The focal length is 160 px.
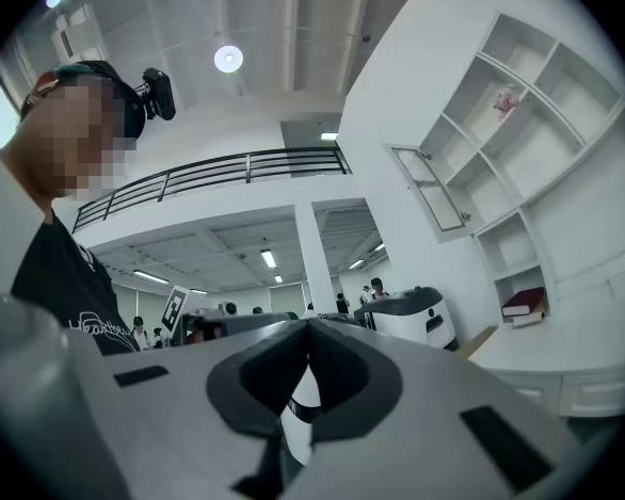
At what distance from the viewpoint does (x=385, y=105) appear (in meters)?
1.19

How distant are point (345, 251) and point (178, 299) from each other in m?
5.09

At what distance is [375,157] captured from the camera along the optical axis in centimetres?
163.2

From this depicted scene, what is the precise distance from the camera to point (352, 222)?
330.5 centimetres

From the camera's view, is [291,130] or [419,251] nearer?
[419,251]

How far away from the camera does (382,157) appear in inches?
59.84

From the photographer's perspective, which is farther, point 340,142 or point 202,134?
point 202,134

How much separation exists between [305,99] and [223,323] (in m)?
4.99

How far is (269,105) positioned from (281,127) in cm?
75.9

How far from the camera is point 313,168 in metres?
2.50

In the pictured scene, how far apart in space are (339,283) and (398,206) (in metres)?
6.01

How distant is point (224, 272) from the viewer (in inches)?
180.99

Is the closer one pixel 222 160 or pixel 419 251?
pixel 419 251

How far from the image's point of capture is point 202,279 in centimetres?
488.9

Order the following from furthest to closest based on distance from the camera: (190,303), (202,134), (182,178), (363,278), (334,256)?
1. (363,278)
2. (334,256)
3. (202,134)
4. (182,178)
5. (190,303)

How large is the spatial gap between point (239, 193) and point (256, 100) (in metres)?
3.37

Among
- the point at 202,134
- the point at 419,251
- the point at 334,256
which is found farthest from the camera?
the point at 334,256

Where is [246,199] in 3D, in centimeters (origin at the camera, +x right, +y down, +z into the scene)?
(-83.4, -63.3, 190.1)

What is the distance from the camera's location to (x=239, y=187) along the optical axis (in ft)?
6.39

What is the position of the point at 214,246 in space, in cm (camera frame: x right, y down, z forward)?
(-176.5, -4.4, 265.1)

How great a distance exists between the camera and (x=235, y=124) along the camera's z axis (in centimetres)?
286.2

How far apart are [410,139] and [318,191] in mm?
1239

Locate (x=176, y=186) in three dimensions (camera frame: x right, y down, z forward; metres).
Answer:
(-2.411, -1.109, 2.211)
